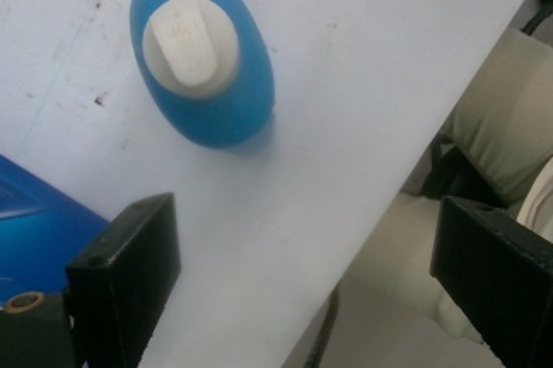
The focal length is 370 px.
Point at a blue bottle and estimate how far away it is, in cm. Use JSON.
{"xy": [202, 58], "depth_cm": 11.7}
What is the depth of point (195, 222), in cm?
32.6
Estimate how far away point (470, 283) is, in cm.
9.4
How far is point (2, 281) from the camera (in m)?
0.184
